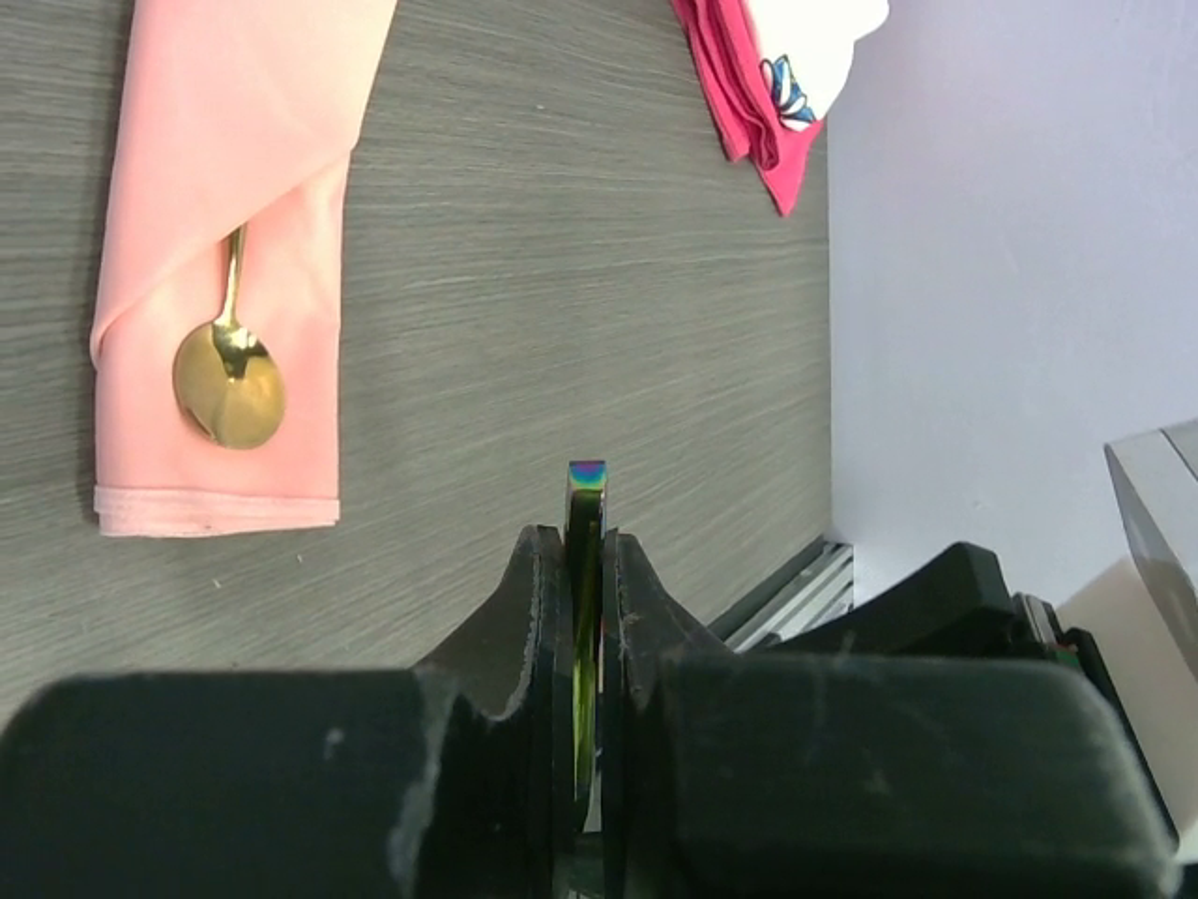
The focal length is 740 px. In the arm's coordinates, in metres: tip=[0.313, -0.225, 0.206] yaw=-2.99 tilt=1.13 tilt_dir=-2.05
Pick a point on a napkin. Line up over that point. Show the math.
Napkin: pixel (248, 92)
Spot straight below the gripper: (203, 488)
Error right in the picture ≈ 0.013 m
Error up in the picture ≈ 0.136 m
Picture right, in the arm's axes = (cos(yaw), sin(yaw)) = (cos(-2.99), sin(-2.99)) = (-0.989, -0.151)
Picture up, in the arm's axes = (-sin(yaw), cos(yaw)) = (0.151, -0.989)
Move = error right × picture right + error up × picture up = 0.013 × (-0.989, -0.151) + 0.136 × (0.151, -0.989) = (0.008, -0.136) m
Goal = tip + move = (0.313, -0.225) + (0.008, -0.136) = (0.321, -0.361) m
Distance to move = √(0.008² + (-0.136)²) = 0.136 m
Lined up before moving (within 0.02 m)? 0.136 ≥ 0.02, so no
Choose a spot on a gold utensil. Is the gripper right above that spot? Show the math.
Gold utensil: pixel (227, 375)
Spot straight below the gripper: (203, 488)
Error right in the picture ≈ 0.006 m
Error up in the picture ≈ 0.040 m
Picture right, in the arm's axes = (cos(yaw), sin(yaw)) = (cos(-2.99), sin(-2.99)) = (-0.989, -0.151)
Picture up, in the arm's axes = (-sin(yaw), cos(yaw)) = (0.151, -0.989)
Move = error right × picture right + error up × picture up = 0.006 × (-0.989, -0.151) + 0.040 × (0.151, -0.989) = (0.000, -0.040) m
Goal = tip + move = (0.313, -0.225) + (0.000, -0.040) = (0.313, -0.265) m
Distance to move = √(0.000² + (-0.040)²) = 0.040 m
Lined up (within 0.02 m)? 0.040 ≥ 0.02, so no
